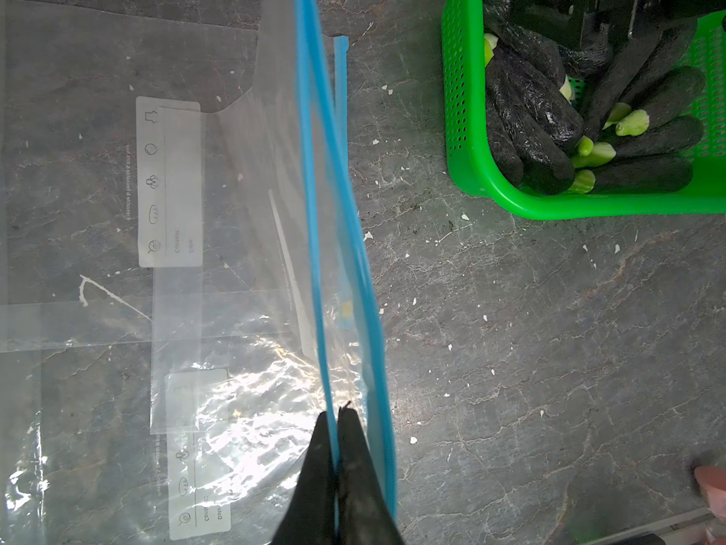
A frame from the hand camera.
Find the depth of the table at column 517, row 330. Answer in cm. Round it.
36
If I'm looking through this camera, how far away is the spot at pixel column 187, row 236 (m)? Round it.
0.26
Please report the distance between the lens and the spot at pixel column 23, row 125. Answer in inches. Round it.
9
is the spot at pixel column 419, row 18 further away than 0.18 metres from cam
Yes
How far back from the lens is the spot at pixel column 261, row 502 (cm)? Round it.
29
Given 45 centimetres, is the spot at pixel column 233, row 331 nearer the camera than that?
Yes
